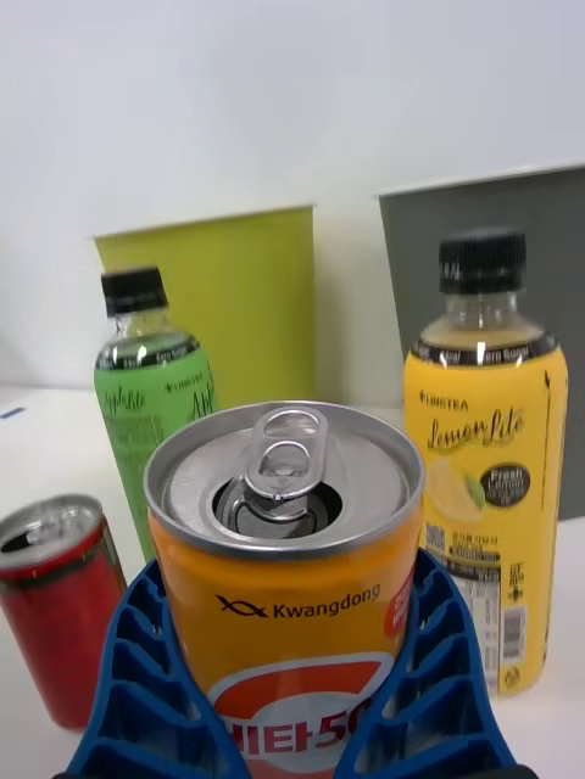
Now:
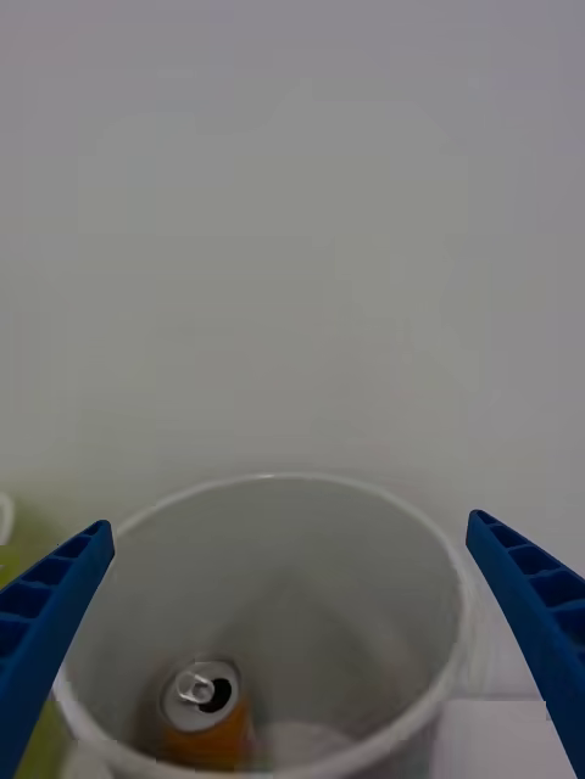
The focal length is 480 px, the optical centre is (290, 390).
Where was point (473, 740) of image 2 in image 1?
out of view
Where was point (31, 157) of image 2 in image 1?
out of view
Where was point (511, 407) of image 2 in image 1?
out of view
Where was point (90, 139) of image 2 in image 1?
out of view
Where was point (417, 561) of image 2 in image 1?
out of view
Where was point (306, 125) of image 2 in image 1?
out of view
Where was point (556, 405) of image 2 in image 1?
out of view
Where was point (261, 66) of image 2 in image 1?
out of view
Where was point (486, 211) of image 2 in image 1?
out of view
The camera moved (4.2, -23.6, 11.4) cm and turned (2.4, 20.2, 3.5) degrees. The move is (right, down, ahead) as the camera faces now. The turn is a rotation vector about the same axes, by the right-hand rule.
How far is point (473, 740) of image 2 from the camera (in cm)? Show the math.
Match in image 1: out of view, so can't triangulate
Depth ≈ 37.9 cm
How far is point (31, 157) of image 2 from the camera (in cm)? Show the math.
Match in image 1: out of view, so can't triangulate
Depth ≈ 29.3 cm
